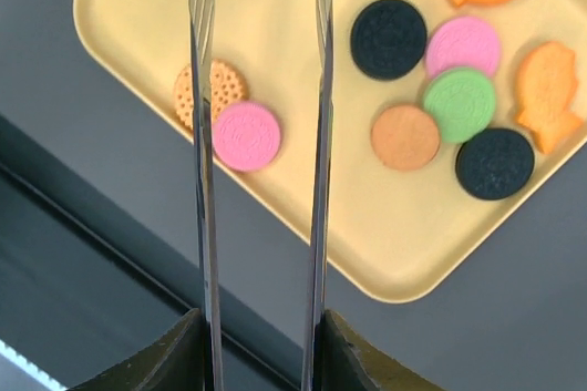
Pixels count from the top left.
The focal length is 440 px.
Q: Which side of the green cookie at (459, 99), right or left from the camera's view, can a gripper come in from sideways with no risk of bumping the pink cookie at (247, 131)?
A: right
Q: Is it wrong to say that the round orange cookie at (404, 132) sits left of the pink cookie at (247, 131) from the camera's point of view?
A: yes
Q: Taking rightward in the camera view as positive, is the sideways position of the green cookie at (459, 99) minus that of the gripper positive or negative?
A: positive
